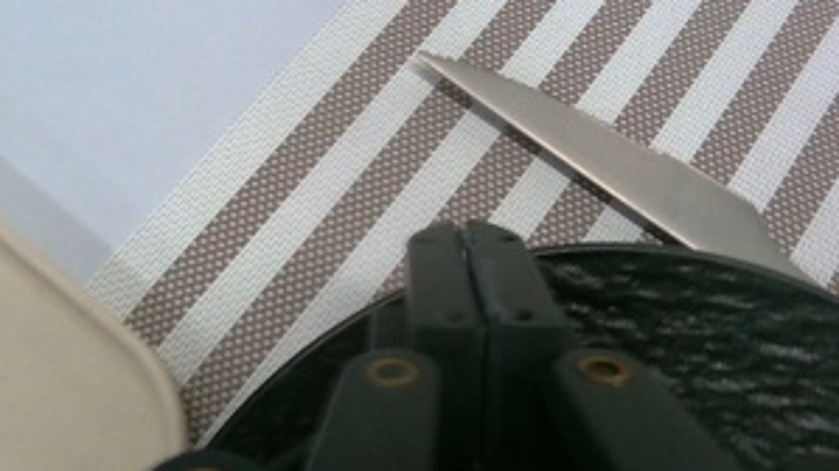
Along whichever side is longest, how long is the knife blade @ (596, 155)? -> approx. 12 centimetres
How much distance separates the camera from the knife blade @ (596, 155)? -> approx. 16 centimetres
